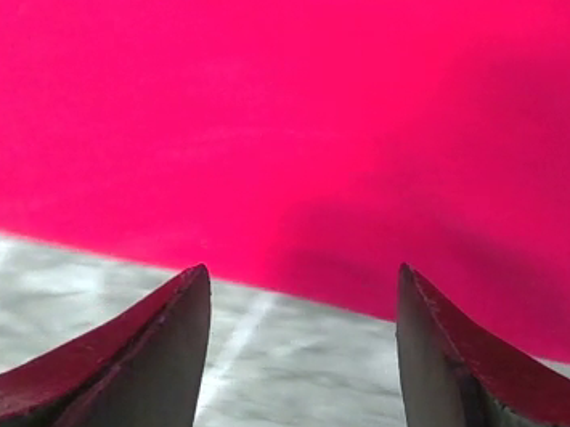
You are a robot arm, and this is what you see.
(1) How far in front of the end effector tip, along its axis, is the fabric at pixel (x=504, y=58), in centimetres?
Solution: 6.3 cm.
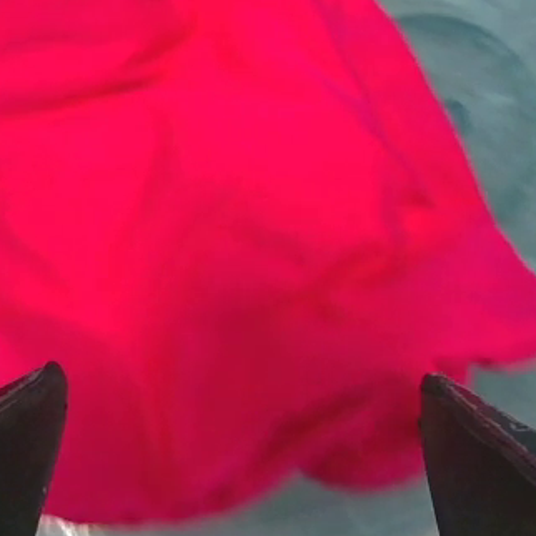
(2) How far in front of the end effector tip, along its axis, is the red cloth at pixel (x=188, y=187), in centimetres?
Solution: 9.0 cm.
